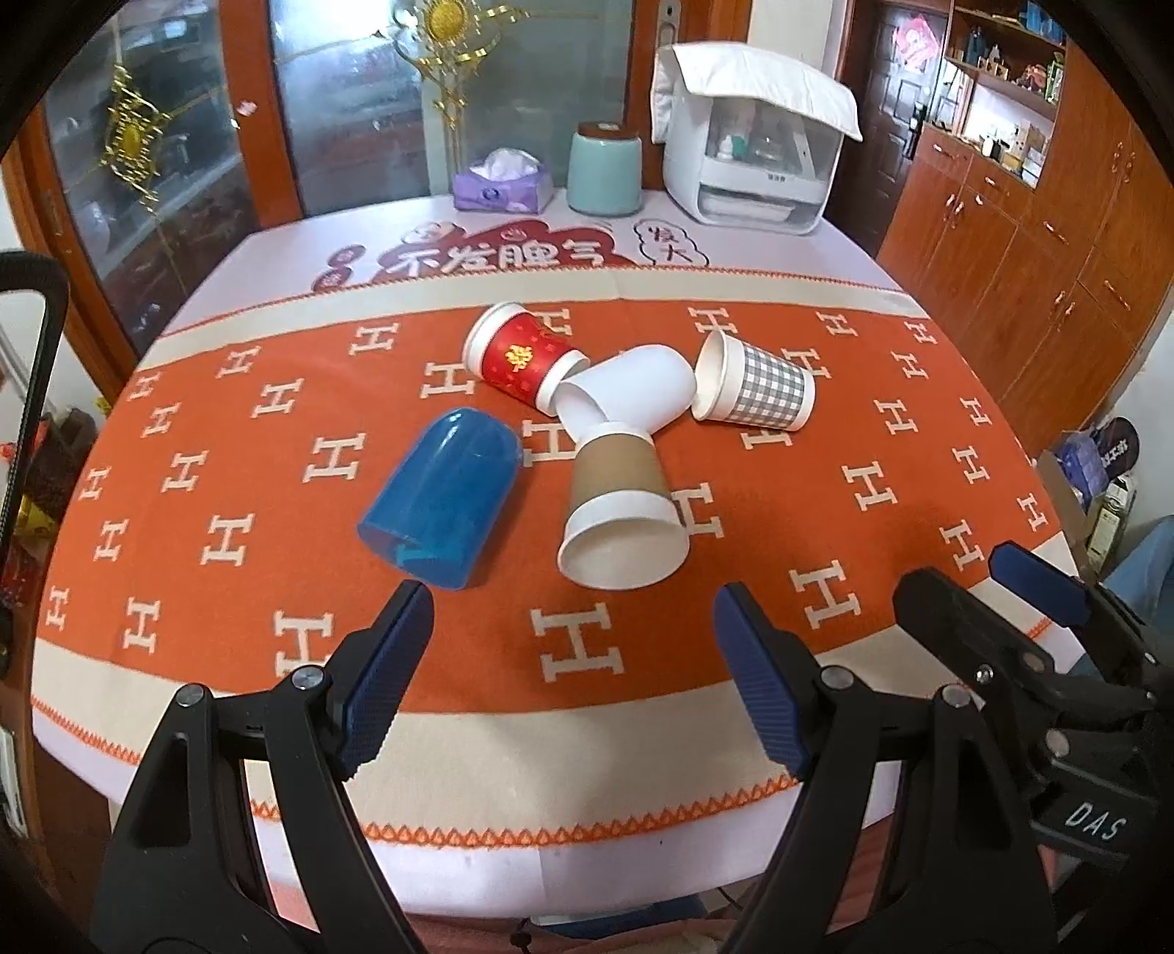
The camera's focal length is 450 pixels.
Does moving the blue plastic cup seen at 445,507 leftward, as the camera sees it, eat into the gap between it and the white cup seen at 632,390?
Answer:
no
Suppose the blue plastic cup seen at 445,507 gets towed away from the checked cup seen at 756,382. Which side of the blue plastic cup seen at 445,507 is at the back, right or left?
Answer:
right
